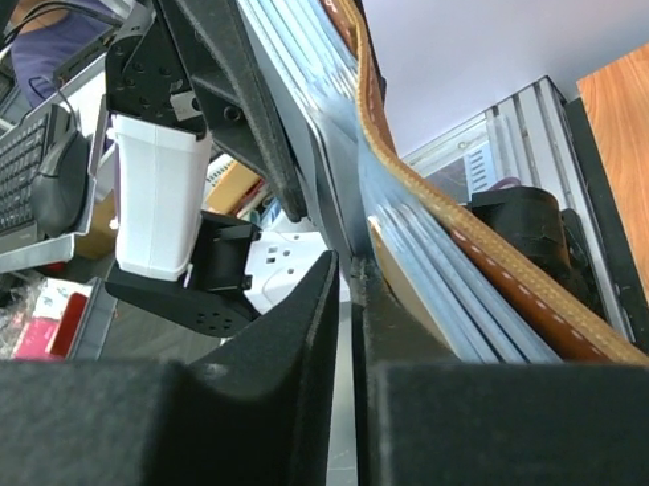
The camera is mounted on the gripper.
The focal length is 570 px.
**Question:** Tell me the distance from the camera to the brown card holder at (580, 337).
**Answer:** 0.088 m

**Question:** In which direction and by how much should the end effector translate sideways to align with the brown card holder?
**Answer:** right by 0.039 m

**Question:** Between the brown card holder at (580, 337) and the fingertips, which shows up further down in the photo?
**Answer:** the brown card holder at (580, 337)

